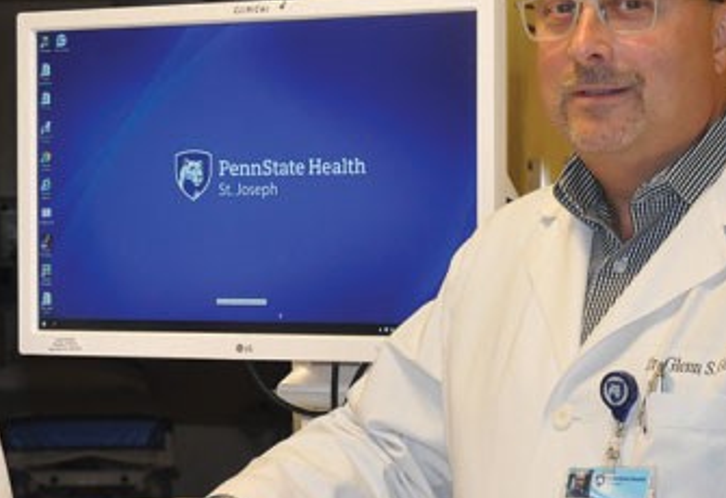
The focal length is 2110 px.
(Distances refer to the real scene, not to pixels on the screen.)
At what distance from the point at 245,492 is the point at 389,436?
7.5 inches

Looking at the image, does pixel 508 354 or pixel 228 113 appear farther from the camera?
pixel 228 113

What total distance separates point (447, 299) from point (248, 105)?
571 millimetres

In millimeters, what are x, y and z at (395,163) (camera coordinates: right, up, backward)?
(38, 101, -2512)

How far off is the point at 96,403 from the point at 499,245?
434 centimetres

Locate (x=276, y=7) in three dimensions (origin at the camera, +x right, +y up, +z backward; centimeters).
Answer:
(-11, 29, -259)

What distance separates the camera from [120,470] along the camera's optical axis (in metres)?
6.30

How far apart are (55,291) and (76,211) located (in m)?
0.11

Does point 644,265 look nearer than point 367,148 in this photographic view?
Yes

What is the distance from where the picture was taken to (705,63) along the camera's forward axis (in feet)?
6.28

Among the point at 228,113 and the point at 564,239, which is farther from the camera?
the point at 228,113

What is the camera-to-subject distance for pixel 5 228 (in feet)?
20.8

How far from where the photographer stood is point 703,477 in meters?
1.75

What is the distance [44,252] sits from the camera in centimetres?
270

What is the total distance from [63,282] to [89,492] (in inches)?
146

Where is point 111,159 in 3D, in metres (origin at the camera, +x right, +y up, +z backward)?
(-0.32, 0.11, -2.67)

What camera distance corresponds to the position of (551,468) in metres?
1.84

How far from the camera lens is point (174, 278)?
2630 millimetres

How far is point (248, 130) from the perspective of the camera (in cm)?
259

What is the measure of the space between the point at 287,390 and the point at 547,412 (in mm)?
862

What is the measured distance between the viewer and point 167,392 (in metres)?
6.33
